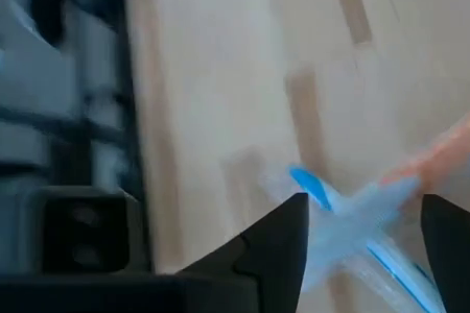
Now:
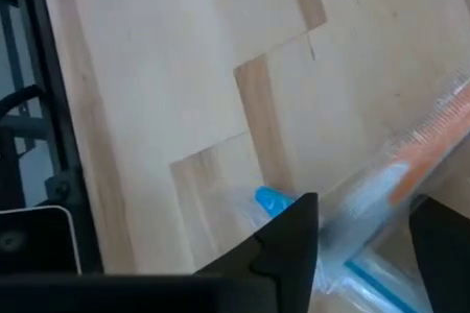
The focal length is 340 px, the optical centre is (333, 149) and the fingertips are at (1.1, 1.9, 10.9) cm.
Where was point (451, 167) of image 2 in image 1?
out of view
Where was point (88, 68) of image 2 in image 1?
[160, 77]
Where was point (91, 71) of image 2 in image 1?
[162, 80]
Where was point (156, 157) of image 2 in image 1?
[210, 153]
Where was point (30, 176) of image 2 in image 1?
[104, 167]
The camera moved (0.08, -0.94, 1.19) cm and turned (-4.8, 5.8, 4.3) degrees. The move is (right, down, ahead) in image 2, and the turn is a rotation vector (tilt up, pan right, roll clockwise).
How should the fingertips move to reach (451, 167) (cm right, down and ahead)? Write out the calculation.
Match in image 1: out of view, so can't triangulate
Depth: about 10.6 cm
Right of the camera = (x - centre x) * depth / focal length = (451 - 333) * 10.6 / 340 = 3.7 cm
Down from the camera = (y - centre y) * depth / focal length = (167 - 149) * 10.6 / 340 = 0.6 cm
From the fingertips = (right, down, depth) - fingertips = (3.7, 0.6, 10.6) - (1.1, 1.9, 10.9) = (2.6, -1.3, -0.3) cm
If I closed now, would that point be between the fingertips? maybe
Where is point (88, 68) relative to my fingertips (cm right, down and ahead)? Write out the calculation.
Match in image 1: (160, 77)
Lens distortion: small, but there's too little parallax to triangulate reliably
Depth: about 16.6 cm
Right of the camera = (x - centre x) * depth / focal length = (88 - 333) * 16.6 / 340 = -12.0 cm
Down from the camera = (y - centre y) * depth / focal length = (68 - 149) * 16.6 / 340 = -4.0 cm
From the fingertips = (right, down, depth) - fingertips = (-12.0, -4.0, 16.6) - (1.1, 1.9, 10.9) = (-13.1, -5.9, 5.7) cm
If I closed now, would that point be between the fingertips? no
